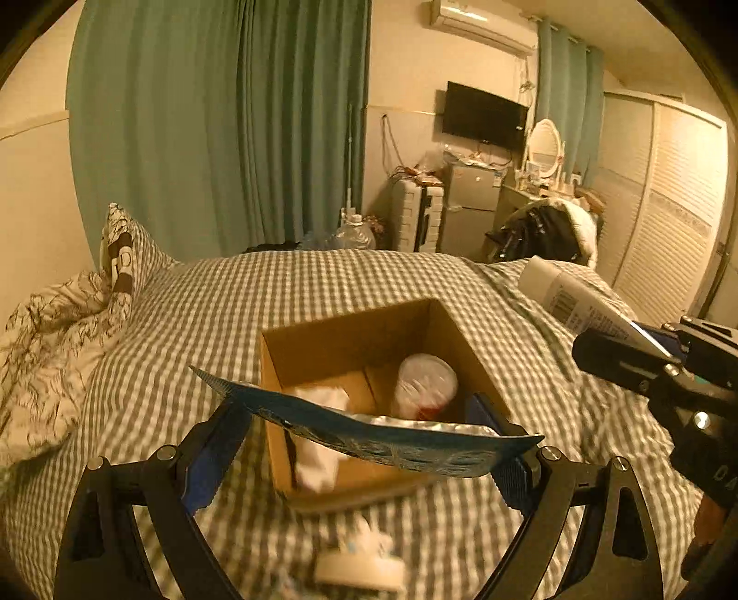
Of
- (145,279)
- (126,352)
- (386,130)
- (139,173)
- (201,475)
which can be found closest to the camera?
(201,475)

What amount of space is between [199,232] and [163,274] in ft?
2.588

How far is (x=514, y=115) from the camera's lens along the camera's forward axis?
158.1 cm

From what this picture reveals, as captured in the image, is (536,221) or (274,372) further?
(536,221)

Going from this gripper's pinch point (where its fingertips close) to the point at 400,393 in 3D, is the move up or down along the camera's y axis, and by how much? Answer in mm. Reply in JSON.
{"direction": "down", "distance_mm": 46}

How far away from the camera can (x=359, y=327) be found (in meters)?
0.344

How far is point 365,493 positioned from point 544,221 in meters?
1.415

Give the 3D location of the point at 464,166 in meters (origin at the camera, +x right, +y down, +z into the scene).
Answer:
(0.702, -0.984, 1.590)

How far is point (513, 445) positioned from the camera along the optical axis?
0.067 metres

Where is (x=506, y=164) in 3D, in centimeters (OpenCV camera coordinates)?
(123.0, -125.8, 187.3)

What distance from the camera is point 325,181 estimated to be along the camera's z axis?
6.685 feet

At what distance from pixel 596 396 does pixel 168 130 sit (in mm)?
1553

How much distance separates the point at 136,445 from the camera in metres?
0.239

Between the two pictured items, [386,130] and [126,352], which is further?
[386,130]

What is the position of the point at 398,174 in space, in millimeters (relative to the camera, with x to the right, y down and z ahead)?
(291, -1012, 1845)

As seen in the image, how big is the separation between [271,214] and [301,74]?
1.168m

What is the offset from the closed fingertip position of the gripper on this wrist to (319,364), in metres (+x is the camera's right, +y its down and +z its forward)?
(-0.049, 0.028, 0.231)

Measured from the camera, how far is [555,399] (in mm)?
359

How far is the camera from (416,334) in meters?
0.383

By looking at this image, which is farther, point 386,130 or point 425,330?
point 386,130

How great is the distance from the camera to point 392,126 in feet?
5.716

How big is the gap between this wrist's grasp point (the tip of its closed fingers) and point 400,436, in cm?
5.6

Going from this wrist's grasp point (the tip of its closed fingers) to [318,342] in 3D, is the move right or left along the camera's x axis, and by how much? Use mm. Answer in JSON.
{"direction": "left", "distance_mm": 46}

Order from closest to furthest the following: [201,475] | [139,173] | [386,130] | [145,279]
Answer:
[201,475] < [145,279] < [139,173] < [386,130]

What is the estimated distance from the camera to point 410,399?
0.275m

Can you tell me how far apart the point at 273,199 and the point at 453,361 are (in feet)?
6.922

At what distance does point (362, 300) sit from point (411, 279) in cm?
12.7
